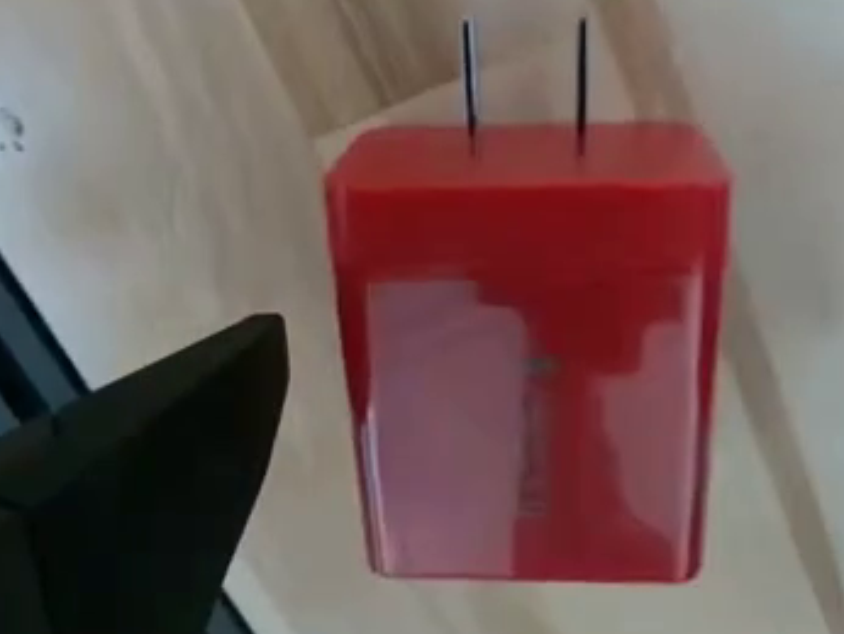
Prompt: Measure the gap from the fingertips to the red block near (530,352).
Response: 2.4 cm

